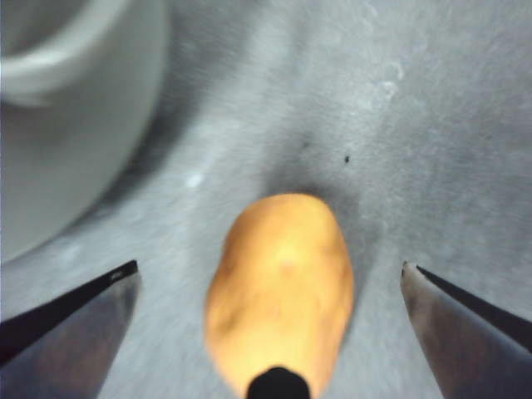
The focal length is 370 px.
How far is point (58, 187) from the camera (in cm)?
16.3
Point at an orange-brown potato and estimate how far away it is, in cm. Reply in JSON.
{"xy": [279, 297], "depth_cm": 12.3}
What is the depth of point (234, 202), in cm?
21.2
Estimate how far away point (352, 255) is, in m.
0.201
